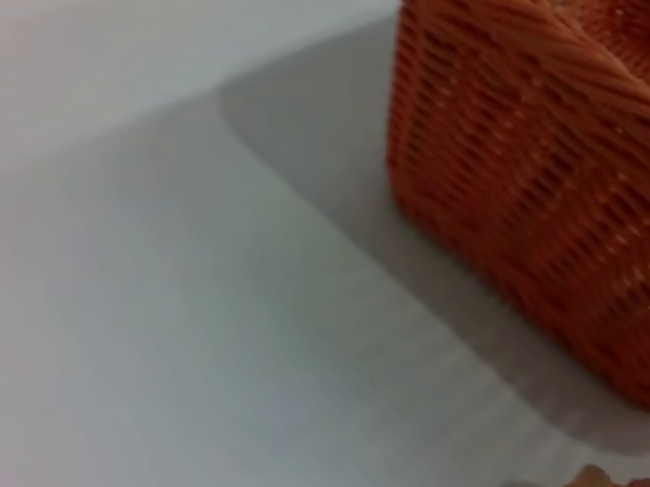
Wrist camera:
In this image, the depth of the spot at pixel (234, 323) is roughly 23.1 cm.
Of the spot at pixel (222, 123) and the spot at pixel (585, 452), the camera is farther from the spot at pixel (222, 123).
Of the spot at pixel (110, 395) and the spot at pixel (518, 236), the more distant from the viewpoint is the spot at pixel (518, 236).
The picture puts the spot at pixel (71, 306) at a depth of 21.7 cm.
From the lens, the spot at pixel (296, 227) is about 26.5 cm away.
